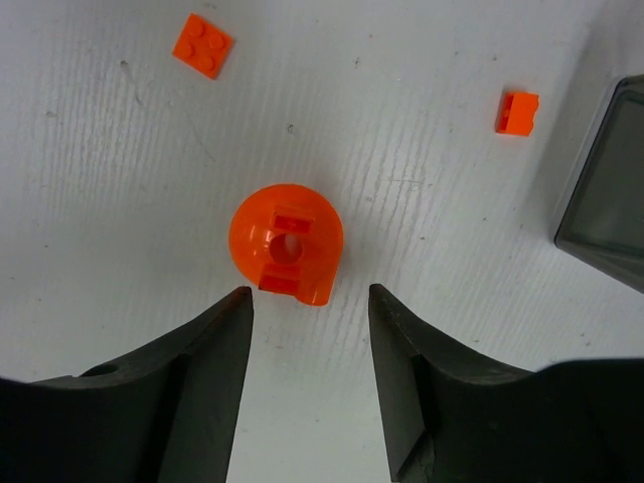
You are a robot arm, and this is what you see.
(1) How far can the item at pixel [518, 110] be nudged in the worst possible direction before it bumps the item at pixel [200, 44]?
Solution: 4.2 in.
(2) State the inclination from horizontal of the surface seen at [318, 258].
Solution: 24 degrees.
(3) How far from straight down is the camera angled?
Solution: 18 degrees.
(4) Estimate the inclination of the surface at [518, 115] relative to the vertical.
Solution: 86 degrees.
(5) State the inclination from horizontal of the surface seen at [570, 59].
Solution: 0 degrees.
